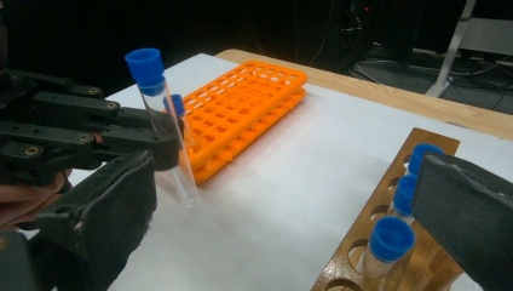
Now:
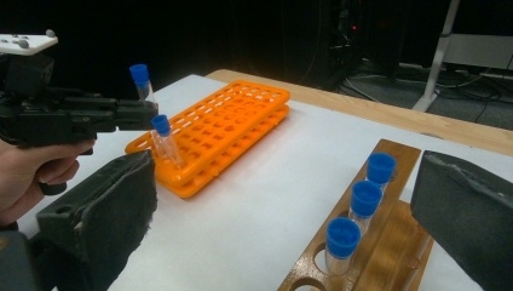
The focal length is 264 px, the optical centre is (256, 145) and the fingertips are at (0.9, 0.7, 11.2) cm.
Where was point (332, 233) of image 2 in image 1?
[381, 235]
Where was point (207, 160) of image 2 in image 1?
[220, 145]
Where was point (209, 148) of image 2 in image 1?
[223, 132]
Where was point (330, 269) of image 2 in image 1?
[368, 271]
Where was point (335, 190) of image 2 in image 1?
[356, 180]
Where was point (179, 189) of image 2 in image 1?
[192, 173]
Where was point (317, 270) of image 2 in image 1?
[353, 271]
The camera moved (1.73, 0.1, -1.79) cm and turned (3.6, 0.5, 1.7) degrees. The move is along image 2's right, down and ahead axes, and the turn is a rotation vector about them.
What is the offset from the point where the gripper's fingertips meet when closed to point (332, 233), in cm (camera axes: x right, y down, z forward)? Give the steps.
Match in image 1: (381, 235)
Lens distortion: small
With the camera's turn undone = (381, 235) rotated by (-3.6, -0.5, -1.7) degrees = (384, 250)
Parallax in x = 384 − 332 = 52 px
Pixels from centre = 384 − 256 = 128 px
Depth = (focal length × move right − pixels from centre × move ahead) / parallax = (264 × 1.73 − 128 × (-1.79)) / 52 = (456.72 − (-229.12)) / 52 = 685.84 / 52 = 13.2 cm
Right of the camera = (x − centre x) × depth / focal length = (332 − 256) × 13.2 / 264 = 3.8 cm
Down from the camera = (y − centre y) × depth / focal length = (233 − 145) × 13.2 / 264 = 4.4 cm
From the fingertips = (right, down, depth) − fingertips = (3.8, 4.4, 13.2) − (0.9, 0.7, 11.2) = (2.9, 3.7, 2.0) cm
Between the fingers? no
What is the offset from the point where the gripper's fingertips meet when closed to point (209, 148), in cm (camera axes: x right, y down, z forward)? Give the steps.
Match in image 1: (223, 132)
Lens distortion: small, but the point shifts too little to triangulate reliably
Depth ≈ 33.5 cm
Right of the camera = (x − centre x) × depth / focal length = (209 − 256) × 33.5 / 264 = -6.0 cm
Down from the camera = (y − centre y) × depth / focal length = (148 − 145) × 33.5 / 264 = 0.4 cm
From the fingertips = (right, down, depth) − fingertips = (-6.0, 0.4, 33.5) − (0.9, 0.7, 11.2) = (-6.9, -0.3, 22.3) cm
Between the fingers? no
